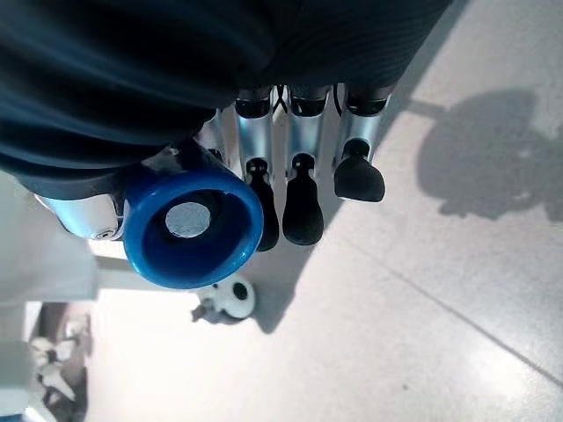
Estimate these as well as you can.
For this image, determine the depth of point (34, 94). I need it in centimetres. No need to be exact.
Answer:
6cm.
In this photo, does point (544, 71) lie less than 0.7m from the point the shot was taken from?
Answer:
Yes.
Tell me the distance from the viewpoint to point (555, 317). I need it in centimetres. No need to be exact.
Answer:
29cm.
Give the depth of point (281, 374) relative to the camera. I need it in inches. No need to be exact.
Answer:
20in.
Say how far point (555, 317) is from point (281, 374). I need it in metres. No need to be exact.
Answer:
0.39m.
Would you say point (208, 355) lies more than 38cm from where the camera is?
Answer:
Yes.
